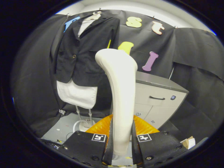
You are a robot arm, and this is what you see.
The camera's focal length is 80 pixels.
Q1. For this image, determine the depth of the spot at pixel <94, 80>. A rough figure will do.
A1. 45 centimetres

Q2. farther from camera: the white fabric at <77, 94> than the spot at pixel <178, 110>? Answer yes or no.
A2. No

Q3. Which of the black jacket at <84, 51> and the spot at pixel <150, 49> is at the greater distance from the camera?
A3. The spot at pixel <150, 49>

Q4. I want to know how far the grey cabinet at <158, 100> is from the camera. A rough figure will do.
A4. 41 centimetres

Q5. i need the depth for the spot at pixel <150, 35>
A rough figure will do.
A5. 66 centimetres

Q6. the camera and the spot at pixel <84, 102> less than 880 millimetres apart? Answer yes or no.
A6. Yes

